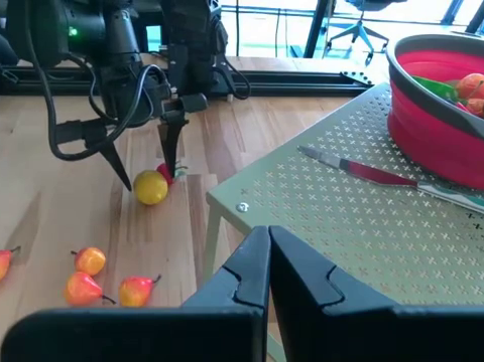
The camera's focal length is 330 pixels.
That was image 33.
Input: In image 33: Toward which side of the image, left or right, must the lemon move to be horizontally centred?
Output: right
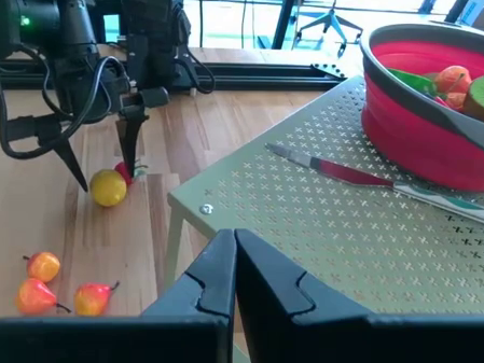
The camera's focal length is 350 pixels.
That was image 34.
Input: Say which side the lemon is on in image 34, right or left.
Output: left
